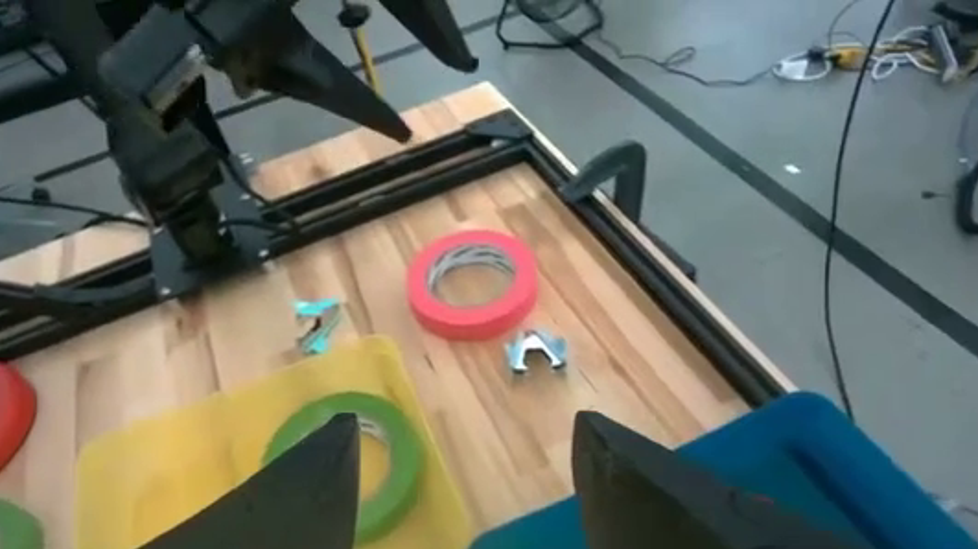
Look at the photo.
### What width must the gripper clear to close on the red tape roll at (476, 247), in centimeters? Round it.
12 centimeters.

